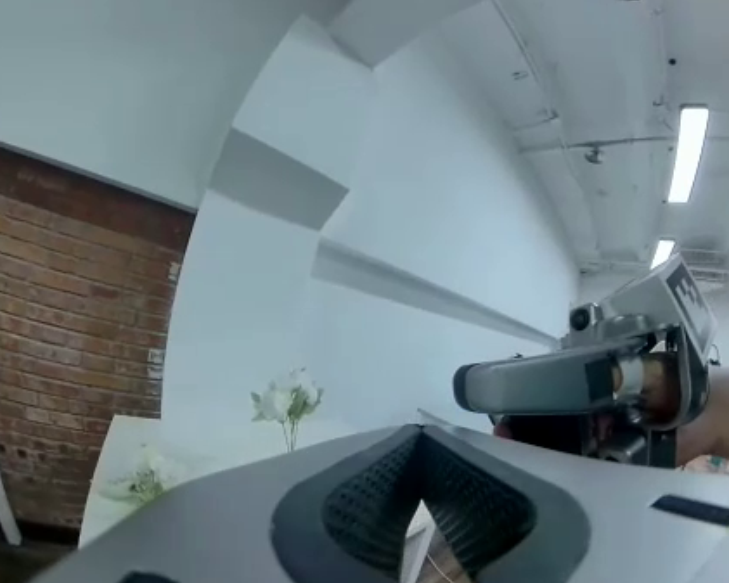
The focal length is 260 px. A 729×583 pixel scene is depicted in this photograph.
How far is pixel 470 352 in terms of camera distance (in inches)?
70.11

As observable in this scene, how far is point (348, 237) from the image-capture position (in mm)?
1060

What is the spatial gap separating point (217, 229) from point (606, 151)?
292.5 cm

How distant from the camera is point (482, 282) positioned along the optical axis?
1661mm

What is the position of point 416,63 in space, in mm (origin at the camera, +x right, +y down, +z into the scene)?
(224, -1242, 1149)

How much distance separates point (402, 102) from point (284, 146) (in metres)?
0.812

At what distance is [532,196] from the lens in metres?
2.123

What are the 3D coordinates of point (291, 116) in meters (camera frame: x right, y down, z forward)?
(-0.211, -0.471, 0.648)

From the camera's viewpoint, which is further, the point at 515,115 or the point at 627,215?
the point at 627,215

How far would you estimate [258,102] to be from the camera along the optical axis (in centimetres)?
59.1

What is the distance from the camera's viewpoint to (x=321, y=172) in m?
0.729

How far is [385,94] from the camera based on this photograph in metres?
1.067

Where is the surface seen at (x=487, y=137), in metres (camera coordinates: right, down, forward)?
(0.835, -1.127, 1.593)

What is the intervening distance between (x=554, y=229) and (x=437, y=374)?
2.461m

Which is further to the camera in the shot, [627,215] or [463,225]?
[627,215]

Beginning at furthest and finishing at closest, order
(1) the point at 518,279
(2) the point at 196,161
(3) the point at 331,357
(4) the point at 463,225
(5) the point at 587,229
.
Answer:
(5) the point at 587,229 → (1) the point at 518,279 → (4) the point at 463,225 → (3) the point at 331,357 → (2) the point at 196,161

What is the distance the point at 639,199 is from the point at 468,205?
7.920 feet

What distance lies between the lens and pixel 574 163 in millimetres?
1795

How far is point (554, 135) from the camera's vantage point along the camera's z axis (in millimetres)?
1605

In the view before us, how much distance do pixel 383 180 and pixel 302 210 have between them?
18.19 inches

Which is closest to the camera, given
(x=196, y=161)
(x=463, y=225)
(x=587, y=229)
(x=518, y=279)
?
(x=196, y=161)

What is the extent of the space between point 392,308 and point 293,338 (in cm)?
58.6

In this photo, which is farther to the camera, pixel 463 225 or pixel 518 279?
pixel 518 279
